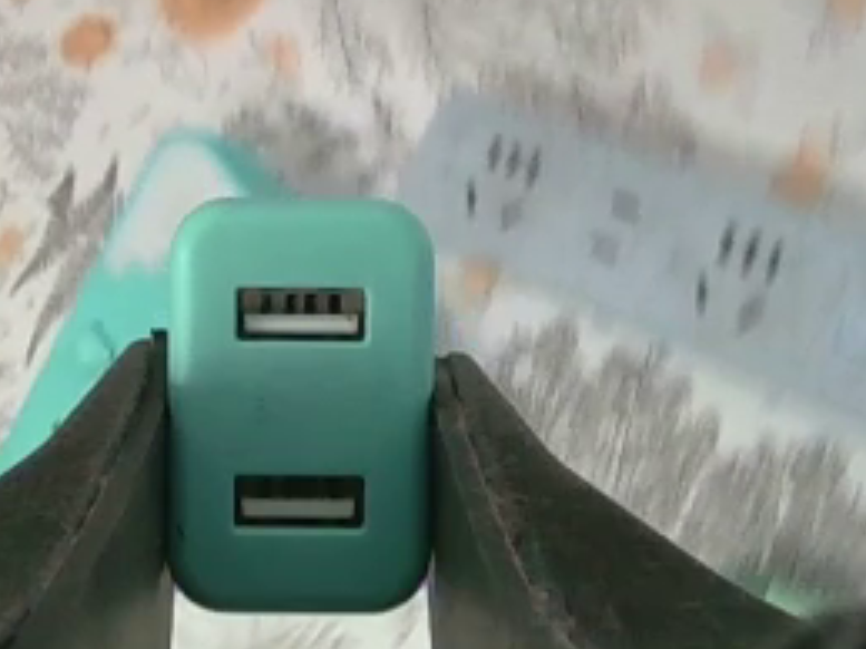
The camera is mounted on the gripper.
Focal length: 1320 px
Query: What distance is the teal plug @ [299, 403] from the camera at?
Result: 0.126 metres.
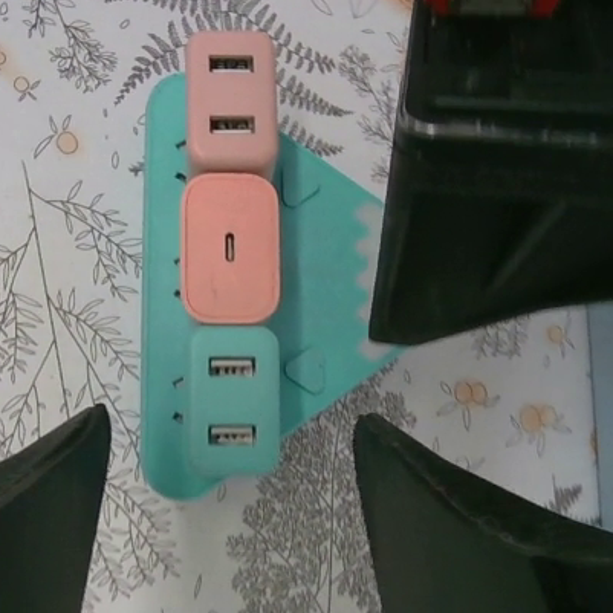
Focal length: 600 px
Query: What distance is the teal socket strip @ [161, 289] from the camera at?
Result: 0.210 metres.
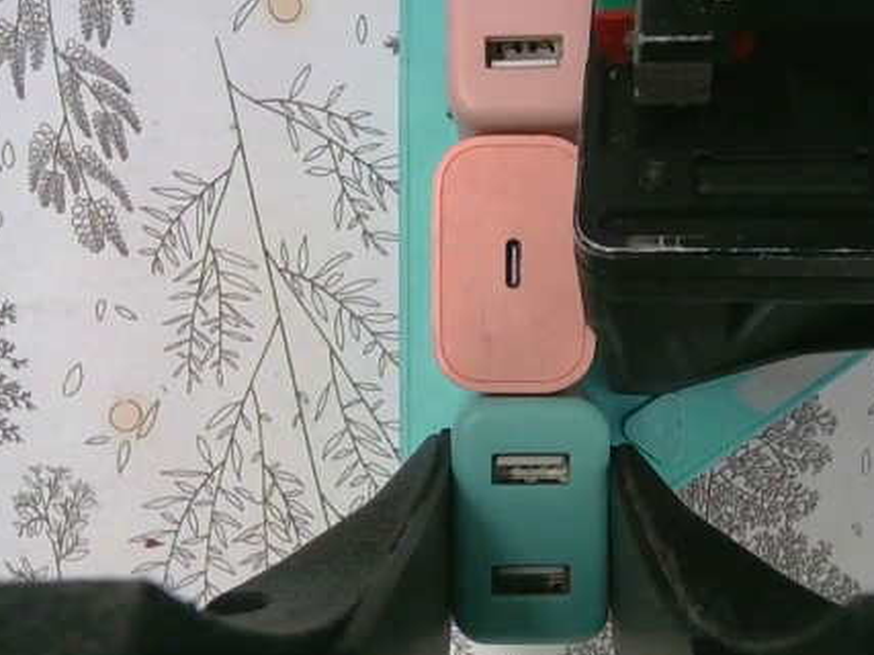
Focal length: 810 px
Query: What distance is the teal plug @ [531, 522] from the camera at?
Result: 0.126 metres.
